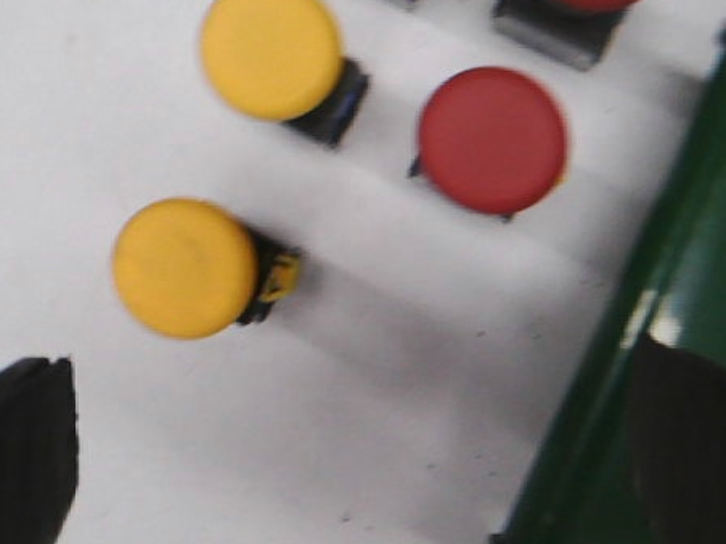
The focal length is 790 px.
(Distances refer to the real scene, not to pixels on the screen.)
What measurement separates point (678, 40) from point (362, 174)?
11.5 centimetres

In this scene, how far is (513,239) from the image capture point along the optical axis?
0.884 feet

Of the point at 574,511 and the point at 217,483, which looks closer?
the point at 574,511

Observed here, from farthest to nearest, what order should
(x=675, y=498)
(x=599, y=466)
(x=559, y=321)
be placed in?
(x=559, y=321) > (x=599, y=466) > (x=675, y=498)

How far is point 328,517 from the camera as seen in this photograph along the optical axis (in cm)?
27.7

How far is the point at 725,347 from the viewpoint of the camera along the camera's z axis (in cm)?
19.9

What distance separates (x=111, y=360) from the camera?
28.2 cm

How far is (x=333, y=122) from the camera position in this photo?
244 millimetres

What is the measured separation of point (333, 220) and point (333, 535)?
0.108 m

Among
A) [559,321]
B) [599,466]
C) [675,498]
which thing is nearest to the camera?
[675,498]

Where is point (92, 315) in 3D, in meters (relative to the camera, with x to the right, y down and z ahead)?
(-0.097, 0.015, 0.282)

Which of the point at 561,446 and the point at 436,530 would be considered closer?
the point at 561,446

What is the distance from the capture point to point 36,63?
0.925 feet

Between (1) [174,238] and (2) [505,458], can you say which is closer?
(1) [174,238]

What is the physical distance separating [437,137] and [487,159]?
1.4 centimetres

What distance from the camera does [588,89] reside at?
267mm

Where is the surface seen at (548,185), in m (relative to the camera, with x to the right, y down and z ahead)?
(0.046, -0.022, 0.197)

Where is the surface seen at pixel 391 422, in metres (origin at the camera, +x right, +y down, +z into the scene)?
(0.010, 0.052, 0.274)

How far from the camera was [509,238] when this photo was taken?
0.270 m

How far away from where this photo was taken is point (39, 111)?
282 mm

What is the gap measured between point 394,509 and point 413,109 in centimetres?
13.7

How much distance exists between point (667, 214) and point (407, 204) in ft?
0.306

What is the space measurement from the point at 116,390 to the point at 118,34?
5.02 inches
